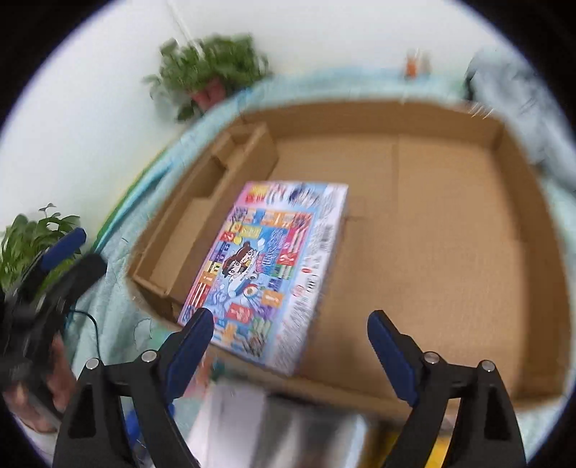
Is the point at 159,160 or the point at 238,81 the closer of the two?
the point at 159,160

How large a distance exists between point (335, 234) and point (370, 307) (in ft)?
0.236

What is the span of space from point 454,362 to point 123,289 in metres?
0.459

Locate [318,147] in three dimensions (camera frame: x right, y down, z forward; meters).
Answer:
(0.046, -0.166, 0.332)

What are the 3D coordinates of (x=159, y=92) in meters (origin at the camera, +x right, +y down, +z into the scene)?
(-0.512, -0.612, 0.585)

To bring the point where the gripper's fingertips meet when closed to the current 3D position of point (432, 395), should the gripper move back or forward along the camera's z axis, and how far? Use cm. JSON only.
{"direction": "back", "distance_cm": 7.9}

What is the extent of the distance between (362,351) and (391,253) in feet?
0.314

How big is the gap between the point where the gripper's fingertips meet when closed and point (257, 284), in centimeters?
6.9

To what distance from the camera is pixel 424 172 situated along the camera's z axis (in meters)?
0.237

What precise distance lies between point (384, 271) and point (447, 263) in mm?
66

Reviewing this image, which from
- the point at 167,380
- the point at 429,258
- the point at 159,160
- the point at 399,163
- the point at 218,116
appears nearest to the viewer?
the point at 167,380

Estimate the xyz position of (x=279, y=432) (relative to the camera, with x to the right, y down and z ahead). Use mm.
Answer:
(-9, 148, 133)

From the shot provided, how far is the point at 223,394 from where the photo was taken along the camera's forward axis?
0.154 metres

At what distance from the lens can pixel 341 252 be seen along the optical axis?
215 mm

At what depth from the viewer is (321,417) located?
13.7 centimetres

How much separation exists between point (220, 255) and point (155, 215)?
114 mm

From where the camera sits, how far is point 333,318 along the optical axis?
182 mm

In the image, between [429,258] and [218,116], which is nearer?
[429,258]

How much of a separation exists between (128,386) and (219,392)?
131 millimetres

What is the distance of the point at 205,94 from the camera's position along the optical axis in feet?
2.149

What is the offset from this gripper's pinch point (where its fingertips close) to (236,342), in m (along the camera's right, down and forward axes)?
(-0.045, 0.039, 0.037)

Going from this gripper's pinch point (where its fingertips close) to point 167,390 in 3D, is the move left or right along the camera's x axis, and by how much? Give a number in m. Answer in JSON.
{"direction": "left", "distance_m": 0.044}

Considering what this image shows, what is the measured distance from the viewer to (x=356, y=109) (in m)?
0.289

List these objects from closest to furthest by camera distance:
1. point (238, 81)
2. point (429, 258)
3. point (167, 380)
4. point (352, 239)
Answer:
point (167, 380) → point (429, 258) → point (352, 239) → point (238, 81)

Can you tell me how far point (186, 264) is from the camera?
7.84 inches

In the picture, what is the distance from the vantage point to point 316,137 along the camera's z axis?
0.350m

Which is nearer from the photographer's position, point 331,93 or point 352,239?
point 352,239
